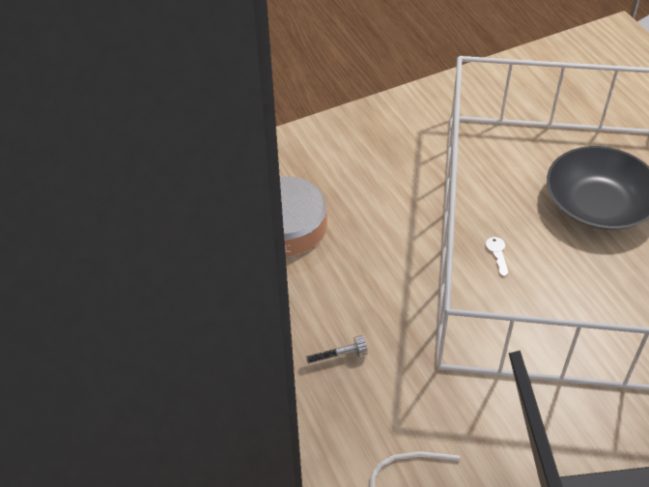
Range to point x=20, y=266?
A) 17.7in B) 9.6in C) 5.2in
A) 17.7in
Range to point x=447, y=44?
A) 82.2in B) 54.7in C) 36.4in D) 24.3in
A) 82.2in
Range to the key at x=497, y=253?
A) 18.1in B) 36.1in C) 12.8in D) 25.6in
B) 36.1in
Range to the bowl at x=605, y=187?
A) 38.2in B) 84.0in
A) 38.2in
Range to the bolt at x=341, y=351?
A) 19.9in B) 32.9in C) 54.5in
B) 32.9in
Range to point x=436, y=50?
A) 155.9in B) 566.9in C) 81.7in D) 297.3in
C) 81.7in
